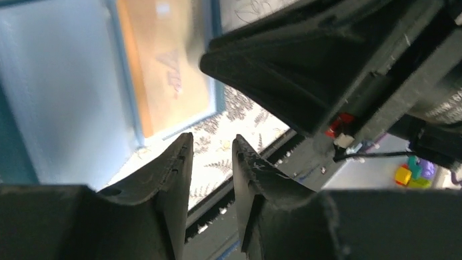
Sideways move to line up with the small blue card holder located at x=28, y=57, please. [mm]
left: 78mm
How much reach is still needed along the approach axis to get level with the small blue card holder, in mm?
12mm
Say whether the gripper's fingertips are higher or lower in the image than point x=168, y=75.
lower
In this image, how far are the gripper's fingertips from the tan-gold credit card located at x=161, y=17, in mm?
76mm
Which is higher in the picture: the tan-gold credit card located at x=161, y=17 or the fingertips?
the tan-gold credit card located at x=161, y=17
